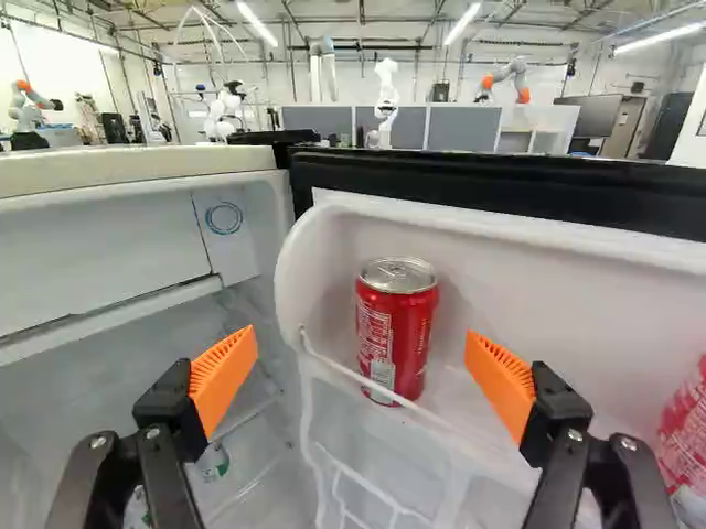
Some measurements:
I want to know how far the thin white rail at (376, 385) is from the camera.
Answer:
The depth is 18.5 centimetres.
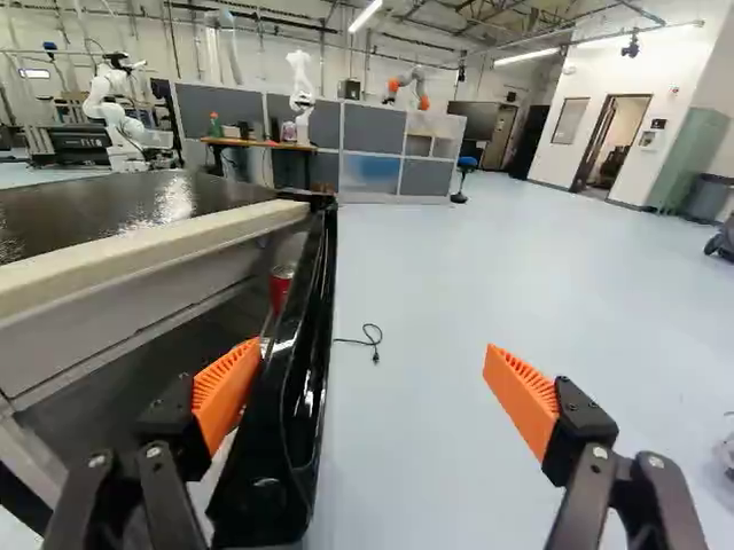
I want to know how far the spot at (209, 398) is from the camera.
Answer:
The depth is 12.3 centimetres.
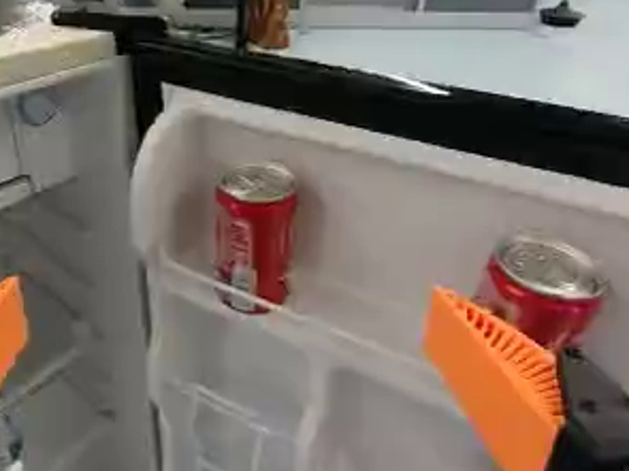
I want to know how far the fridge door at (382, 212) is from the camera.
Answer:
The depth is 36.0 centimetres.
